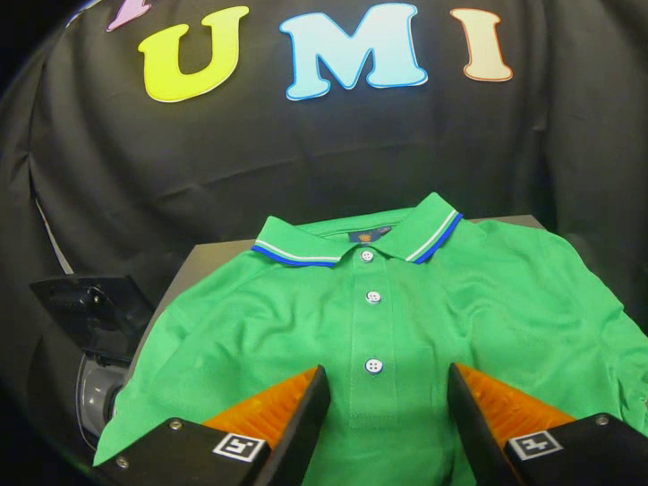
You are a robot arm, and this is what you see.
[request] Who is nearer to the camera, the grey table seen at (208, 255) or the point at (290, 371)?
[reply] The point at (290, 371).
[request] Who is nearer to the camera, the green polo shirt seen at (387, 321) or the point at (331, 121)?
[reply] The green polo shirt seen at (387, 321).
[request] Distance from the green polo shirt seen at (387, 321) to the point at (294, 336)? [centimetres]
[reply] 5.9 centimetres.
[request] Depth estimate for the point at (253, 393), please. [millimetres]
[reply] 138 millimetres.
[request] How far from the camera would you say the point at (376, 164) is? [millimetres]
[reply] 725 millimetres.
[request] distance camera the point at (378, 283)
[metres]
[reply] 0.201 metres.
